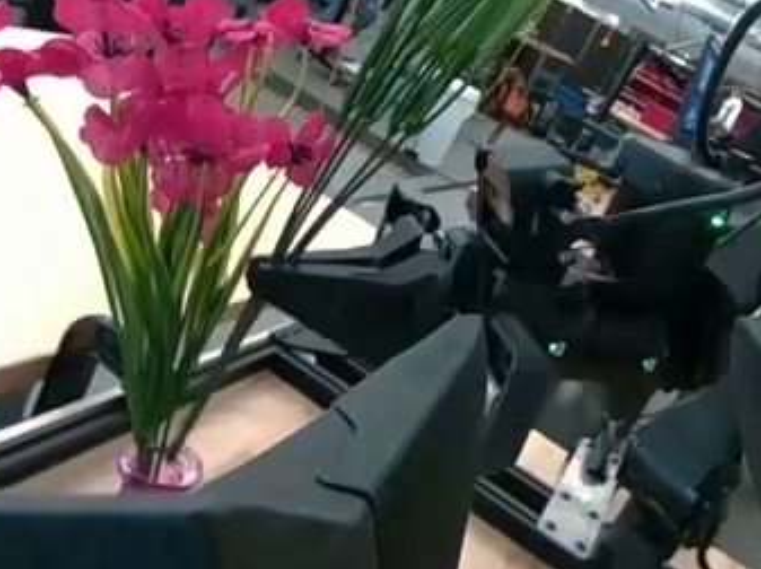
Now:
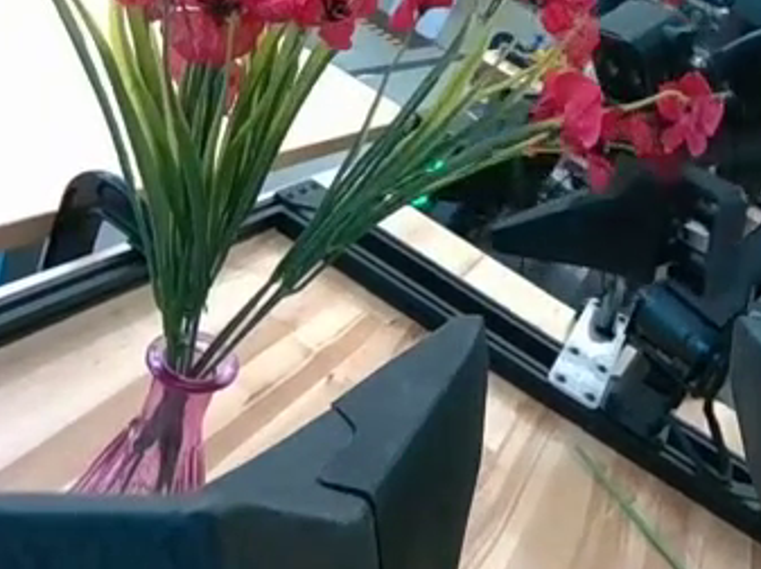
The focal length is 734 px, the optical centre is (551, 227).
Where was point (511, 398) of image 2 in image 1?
[500, 547]
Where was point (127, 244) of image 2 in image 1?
[118, 389]
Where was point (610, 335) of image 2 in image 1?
[602, 478]
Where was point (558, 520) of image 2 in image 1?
out of view
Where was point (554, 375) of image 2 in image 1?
[544, 523]
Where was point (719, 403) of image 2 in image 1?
[713, 550]
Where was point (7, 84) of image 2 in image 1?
[19, 225]
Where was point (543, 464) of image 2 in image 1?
out of view
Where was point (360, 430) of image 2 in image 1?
on the gripper
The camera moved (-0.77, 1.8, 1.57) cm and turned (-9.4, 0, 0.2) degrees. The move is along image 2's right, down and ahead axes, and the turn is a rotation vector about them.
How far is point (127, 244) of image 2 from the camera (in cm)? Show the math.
Same point in image 1: (118, 389)
Lens distortion: small
Corrected for the turn = (118, 389) rotated by (9.4, 0, -0.2) degrees = (128, 268)
Parallax in y = 268 − 244 = 24 px
Pixels from centre = 268 − 227 = 41 px
Depth = (focal length × move down − pixels from centre × move ahead) / parallax = (734 × 1.8 − 41 × 1.57) / 24 = (1321.2 − 64.37) / 24 = 1256.83 / 24 = 52.4 cm
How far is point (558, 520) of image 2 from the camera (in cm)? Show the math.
Same point in image 1: out of view, so can't triangulate
Depth ≈ 52.1 cm
